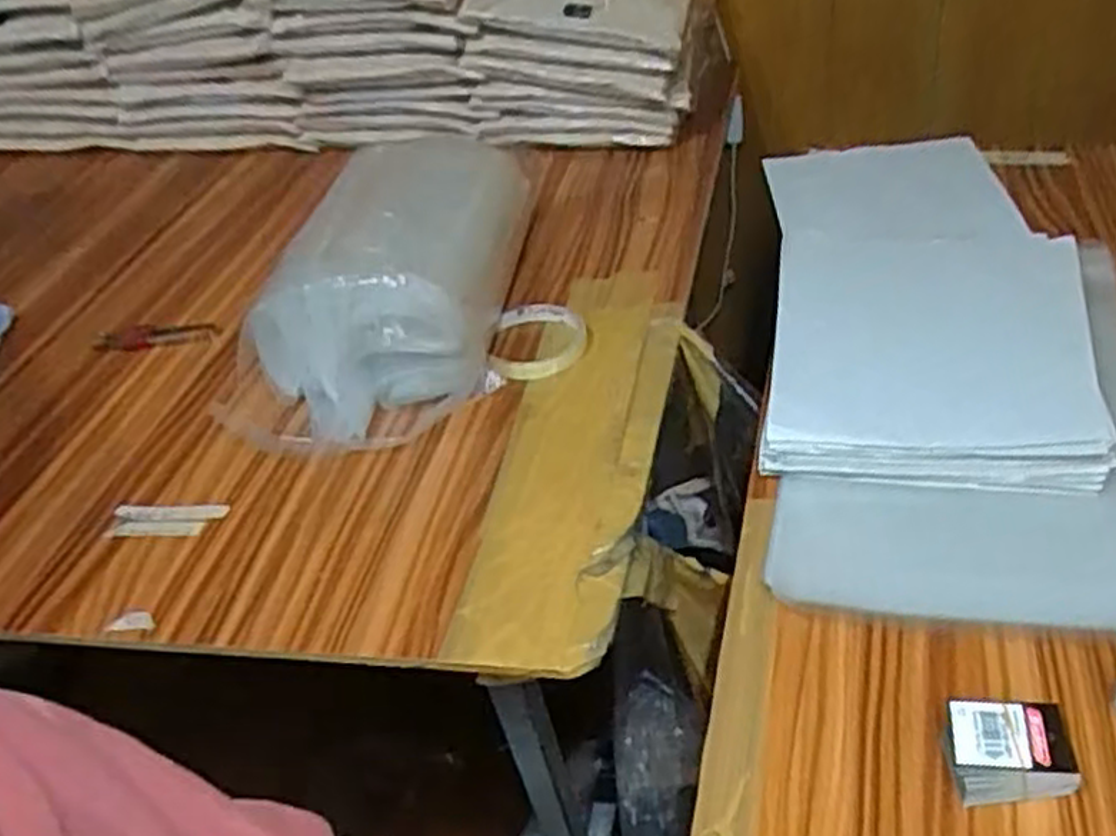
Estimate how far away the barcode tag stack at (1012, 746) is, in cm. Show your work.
Endpoints: (945, 752), (1074, 753)
Physical size ≈ 6.0 cm
Size in pixels = √((1074 - 945)² + (753 - 752)²) = 129 px
Focal length ≈ 970 px
Depth = focal length · physical size / size in pixels = 970 · 6.0 / 129 = 45.1 cm
